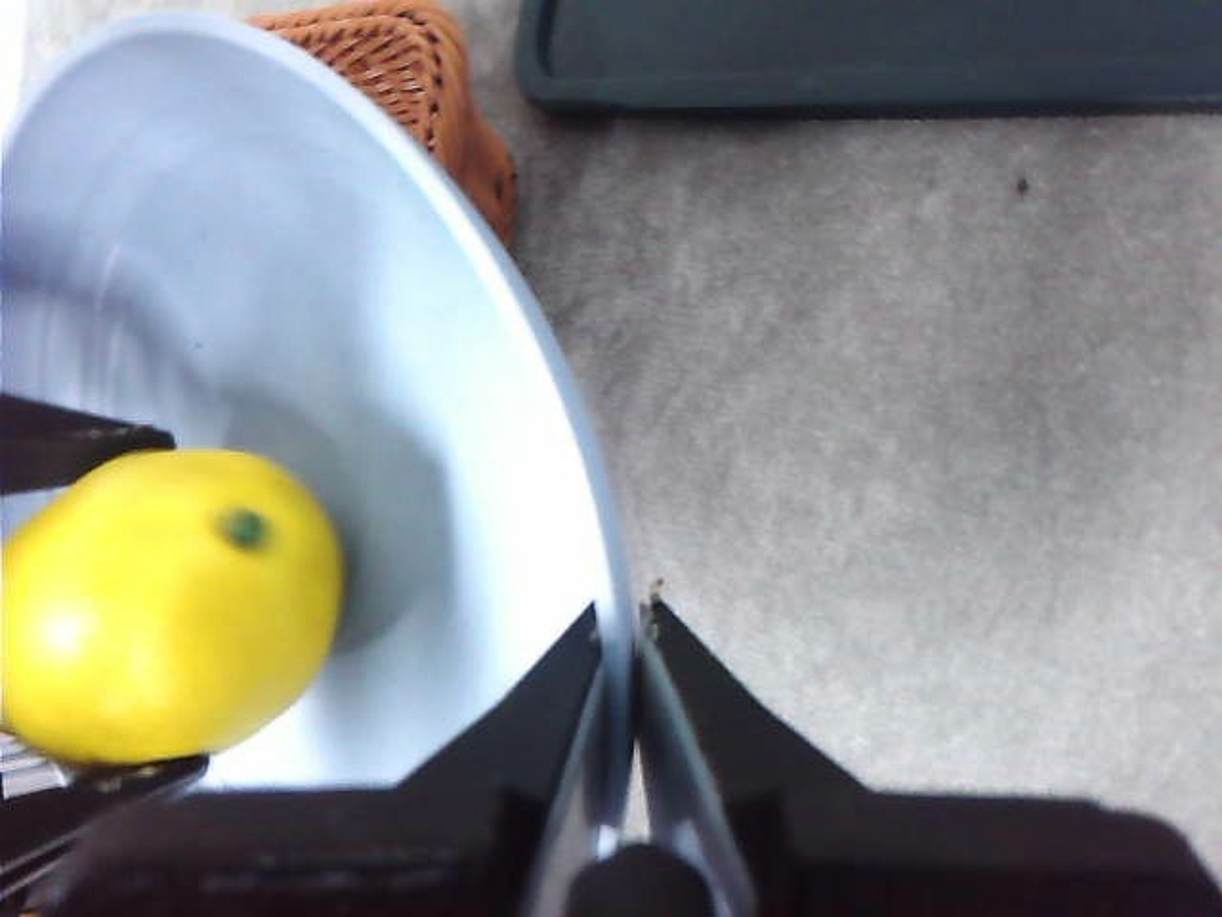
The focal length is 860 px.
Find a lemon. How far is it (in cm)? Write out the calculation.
Location: (172, 587)
Opposite edges: (170, 451), (170, 755)
Size in the image = 755 − 451 = 304 px
Physical size ≈ 5.7 cm
Distance = focal length × physical size / size in the image = 860 × 5.7 / 304 = 16.1 cm
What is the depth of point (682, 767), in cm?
9.3
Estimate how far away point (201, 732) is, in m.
0.155
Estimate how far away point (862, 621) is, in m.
0.250
